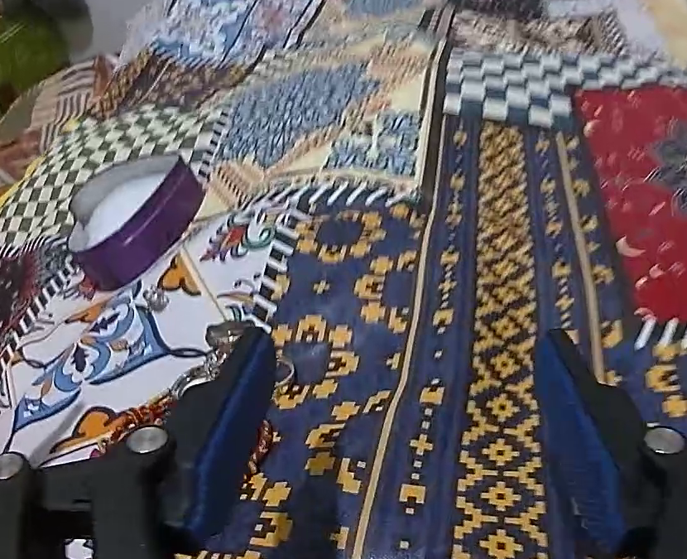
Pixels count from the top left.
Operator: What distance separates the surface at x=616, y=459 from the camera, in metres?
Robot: Estimated at 0.070 m.
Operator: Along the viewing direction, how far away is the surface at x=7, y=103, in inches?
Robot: Maybe 43.5 in.
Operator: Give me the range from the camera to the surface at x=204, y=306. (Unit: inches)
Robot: The depth is 8.9 in.
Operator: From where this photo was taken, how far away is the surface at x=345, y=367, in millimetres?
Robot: I'd estimate 184 mm.
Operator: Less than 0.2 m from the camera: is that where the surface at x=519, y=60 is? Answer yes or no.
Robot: no
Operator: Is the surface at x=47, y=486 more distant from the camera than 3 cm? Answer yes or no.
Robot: yes
